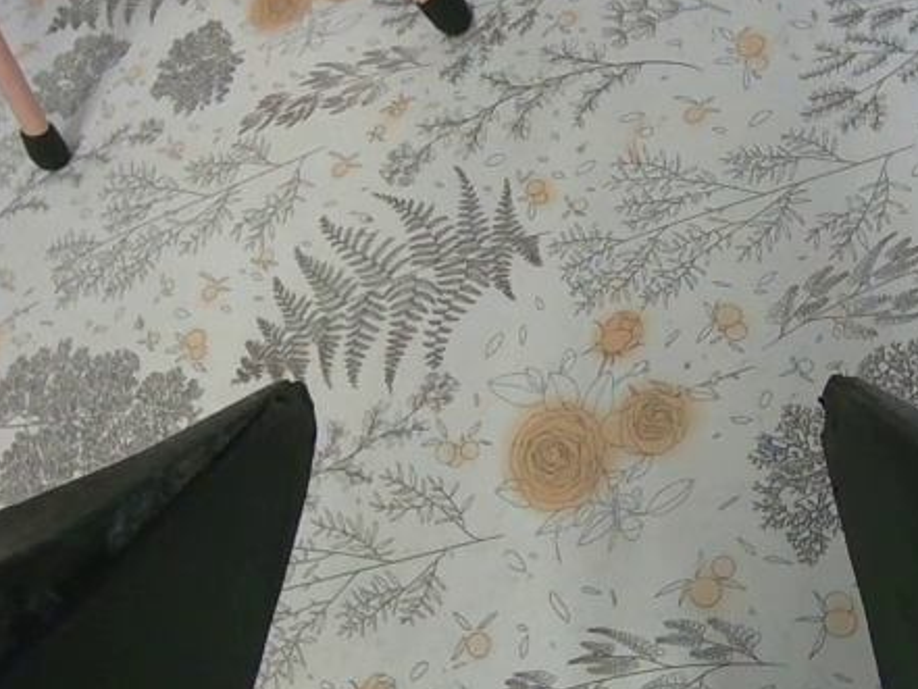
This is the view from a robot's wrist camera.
Input: tool tip to the floral cloth at [565, 392], distance please
Give it in cm. Answer in a sentence.
Output: It's 22.3 cm.
